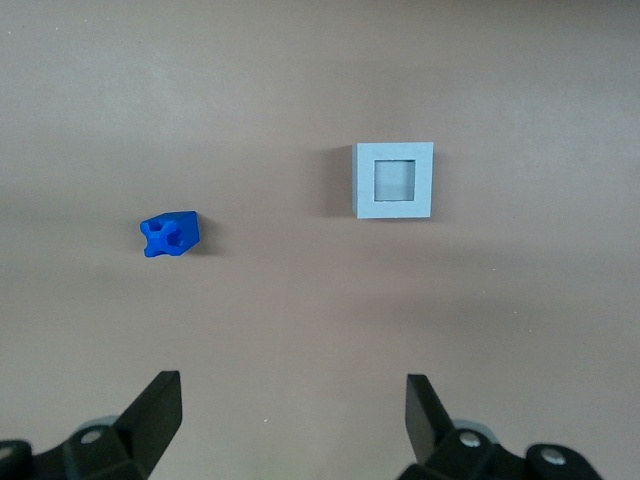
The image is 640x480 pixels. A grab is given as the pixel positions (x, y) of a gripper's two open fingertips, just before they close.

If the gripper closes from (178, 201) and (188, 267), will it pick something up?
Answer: Yes

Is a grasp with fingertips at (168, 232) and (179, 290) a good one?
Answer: No

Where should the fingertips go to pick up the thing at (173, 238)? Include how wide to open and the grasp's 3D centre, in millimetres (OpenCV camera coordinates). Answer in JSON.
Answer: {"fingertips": [[162, 202], [171, 266]], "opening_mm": 82, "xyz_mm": [-200, -7, 488]}

